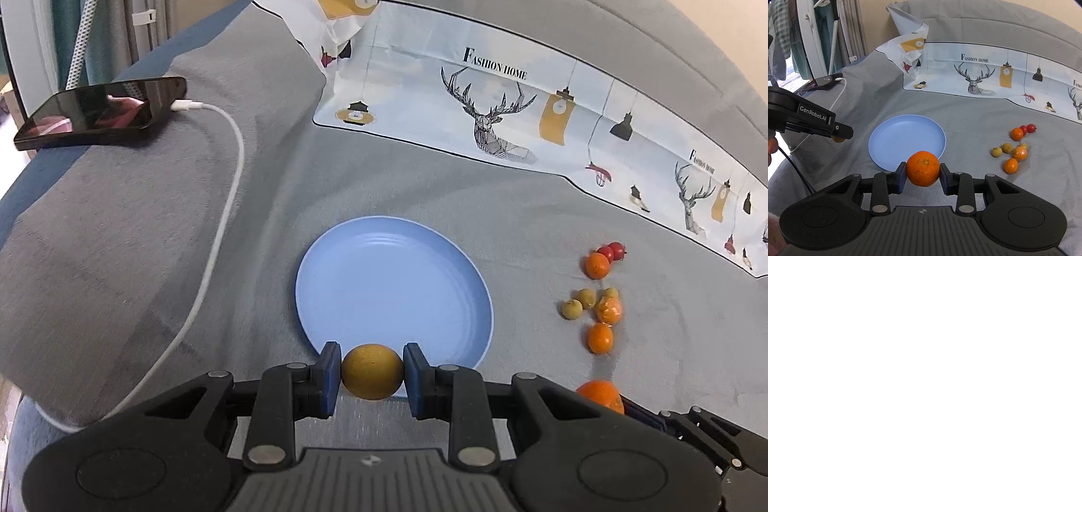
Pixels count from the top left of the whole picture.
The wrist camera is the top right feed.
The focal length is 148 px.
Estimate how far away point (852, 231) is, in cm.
4.0
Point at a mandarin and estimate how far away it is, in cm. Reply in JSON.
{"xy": [923, 171], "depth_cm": 11.9}
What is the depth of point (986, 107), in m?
0.48
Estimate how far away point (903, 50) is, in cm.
56.8
